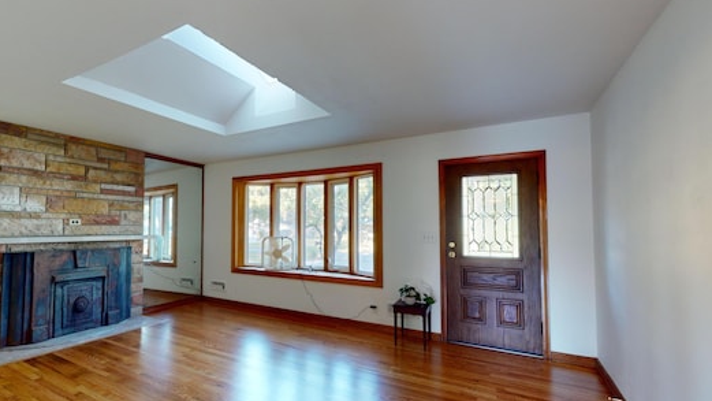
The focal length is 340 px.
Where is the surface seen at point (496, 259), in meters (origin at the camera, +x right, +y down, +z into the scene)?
(1.43, 0.61, 3.68)

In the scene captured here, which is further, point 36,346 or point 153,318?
point 153,318

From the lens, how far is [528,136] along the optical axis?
11.9ft

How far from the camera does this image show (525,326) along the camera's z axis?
3529 mm

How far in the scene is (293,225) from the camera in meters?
5.25

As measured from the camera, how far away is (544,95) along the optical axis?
116 inches

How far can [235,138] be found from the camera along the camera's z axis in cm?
408

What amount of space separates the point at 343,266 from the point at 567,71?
3300 millimetres

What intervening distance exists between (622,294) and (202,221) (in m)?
5.37

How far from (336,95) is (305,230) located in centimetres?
279

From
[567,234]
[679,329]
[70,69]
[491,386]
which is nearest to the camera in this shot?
[679,329]

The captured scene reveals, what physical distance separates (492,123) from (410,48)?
1897mm

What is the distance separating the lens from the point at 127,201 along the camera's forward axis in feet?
14.2

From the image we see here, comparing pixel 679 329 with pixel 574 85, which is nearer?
pixel 679 329

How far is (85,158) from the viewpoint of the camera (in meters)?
3.88

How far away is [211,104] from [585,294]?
13.5 ft

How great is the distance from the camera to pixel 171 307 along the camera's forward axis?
4891 mm

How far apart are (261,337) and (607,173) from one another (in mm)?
3547

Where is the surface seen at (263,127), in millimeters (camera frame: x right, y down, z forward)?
(-1020, -777, 3657)

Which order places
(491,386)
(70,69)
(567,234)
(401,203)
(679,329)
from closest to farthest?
(679,329) < (70,69) < (491,386) < (567,234) < (401,203)

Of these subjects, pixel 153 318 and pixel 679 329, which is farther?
pixel 153 318

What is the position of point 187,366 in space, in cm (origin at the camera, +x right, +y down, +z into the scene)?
(-150, 146, 286)

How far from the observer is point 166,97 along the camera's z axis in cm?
318
